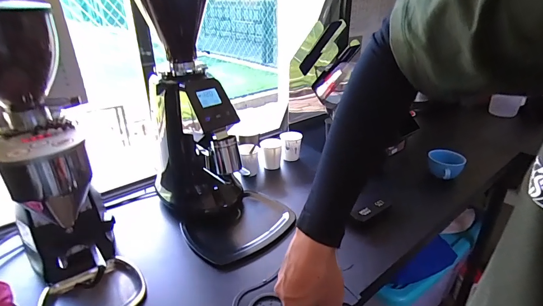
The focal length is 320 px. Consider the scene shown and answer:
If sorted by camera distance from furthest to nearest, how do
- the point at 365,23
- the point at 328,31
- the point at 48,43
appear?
the point at 365,23, the point at 328,31, the point at 48,43

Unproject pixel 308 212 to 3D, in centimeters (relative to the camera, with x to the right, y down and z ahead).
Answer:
(4.4, 7.1, 38.8)

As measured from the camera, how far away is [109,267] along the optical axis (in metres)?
0.629

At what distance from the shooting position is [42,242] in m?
0.574

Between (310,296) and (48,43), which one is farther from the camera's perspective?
(48,43)

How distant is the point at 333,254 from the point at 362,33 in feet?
4.378

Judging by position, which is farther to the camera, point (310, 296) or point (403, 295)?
point (403, 295)

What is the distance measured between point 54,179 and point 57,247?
0.196 meters

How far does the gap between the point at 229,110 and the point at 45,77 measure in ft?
1.076

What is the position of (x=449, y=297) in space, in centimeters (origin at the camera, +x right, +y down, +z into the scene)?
(87.7, 71.2, 158.5)

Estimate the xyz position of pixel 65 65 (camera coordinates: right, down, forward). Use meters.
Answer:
(-0.433, -0.183, 0.677)

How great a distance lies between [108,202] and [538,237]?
0.862 meters

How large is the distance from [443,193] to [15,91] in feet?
3.214

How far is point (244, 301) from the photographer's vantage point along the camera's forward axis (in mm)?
562

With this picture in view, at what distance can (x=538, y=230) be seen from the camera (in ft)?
0.698

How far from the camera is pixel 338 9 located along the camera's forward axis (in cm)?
128.1

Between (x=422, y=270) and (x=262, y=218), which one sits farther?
(x=422, y=270)

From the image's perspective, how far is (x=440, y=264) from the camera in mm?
1228

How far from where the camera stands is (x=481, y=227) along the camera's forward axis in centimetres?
136.6

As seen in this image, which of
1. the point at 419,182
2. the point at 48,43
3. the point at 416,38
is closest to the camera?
the point at 416,38

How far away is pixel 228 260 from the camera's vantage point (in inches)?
25.75

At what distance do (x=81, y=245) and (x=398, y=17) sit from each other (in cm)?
63.7

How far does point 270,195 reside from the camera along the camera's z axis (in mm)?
866
